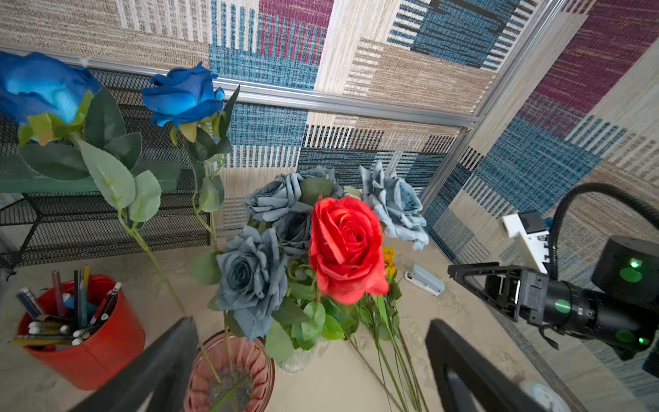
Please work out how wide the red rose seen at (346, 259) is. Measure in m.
About 0.061 meters.
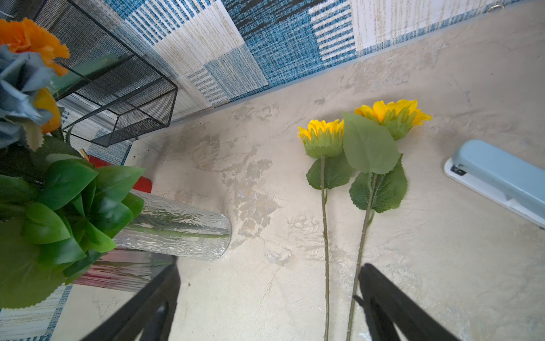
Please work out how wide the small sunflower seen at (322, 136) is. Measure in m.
About 0.061 meters.
